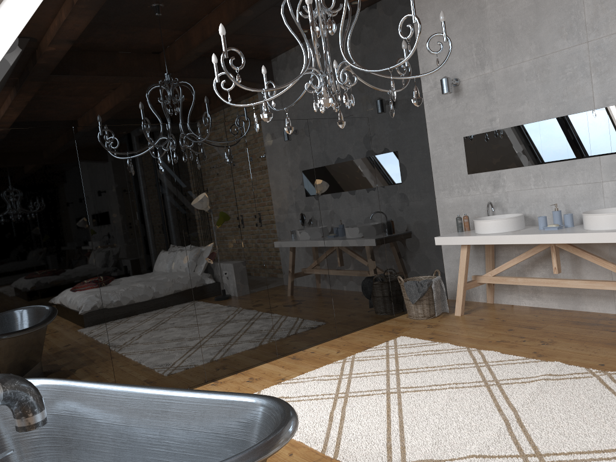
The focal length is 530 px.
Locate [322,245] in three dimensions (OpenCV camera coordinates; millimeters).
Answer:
(127, 133, 4808)

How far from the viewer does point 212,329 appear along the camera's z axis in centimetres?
414

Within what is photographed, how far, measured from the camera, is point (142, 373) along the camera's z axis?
3811mm

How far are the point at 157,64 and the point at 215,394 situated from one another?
268 centimetres

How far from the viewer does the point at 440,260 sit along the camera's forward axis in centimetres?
577

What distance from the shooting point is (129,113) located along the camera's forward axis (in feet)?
12.5

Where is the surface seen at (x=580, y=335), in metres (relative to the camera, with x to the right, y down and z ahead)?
(2.06, 0.79, 4.02)

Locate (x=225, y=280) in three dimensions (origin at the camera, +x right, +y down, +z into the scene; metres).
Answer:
(-0.65, 0.39, 4.23)

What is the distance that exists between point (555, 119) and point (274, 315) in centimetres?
293

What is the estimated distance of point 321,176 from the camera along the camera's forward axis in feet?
15.8

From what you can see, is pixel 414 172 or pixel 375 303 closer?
pixel 375 303

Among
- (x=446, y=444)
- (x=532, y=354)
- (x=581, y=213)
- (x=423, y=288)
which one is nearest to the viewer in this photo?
(x=446, y=444)

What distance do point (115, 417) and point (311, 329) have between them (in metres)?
2.43

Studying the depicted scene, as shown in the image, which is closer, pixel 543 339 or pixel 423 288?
pixel 543 339

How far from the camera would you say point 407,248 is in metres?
5.46

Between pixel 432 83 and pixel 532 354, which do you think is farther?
pixel 432 83

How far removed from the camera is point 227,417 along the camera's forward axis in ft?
7.06

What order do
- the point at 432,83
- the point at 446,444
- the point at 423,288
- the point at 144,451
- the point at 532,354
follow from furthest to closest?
1. the point at 432,83
2. the point at 423,288
3. the point at 532,354
4. the point at 446,444
5. the point at 144,451

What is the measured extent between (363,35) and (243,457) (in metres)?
4.50

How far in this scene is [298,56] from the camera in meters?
4.72

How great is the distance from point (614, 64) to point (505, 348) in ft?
7.75

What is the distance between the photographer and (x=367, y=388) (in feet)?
11.5

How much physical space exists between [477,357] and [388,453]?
1.44 meters
